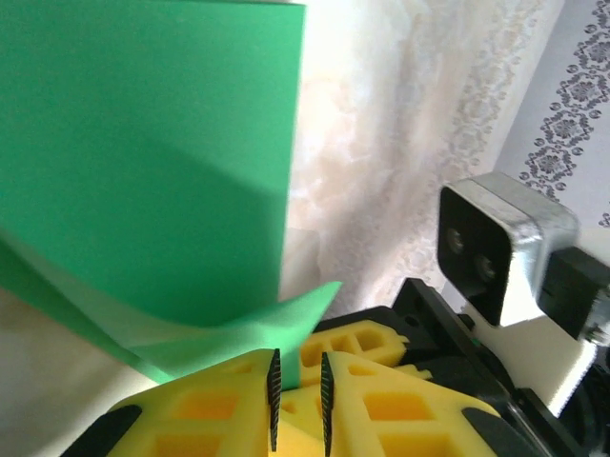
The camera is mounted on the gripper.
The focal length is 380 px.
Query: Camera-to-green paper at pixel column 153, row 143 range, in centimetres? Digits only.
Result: 6.7
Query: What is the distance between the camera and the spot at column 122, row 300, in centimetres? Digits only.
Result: 7.4
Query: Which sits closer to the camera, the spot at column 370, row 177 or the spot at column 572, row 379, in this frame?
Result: spot at column 572, row 379
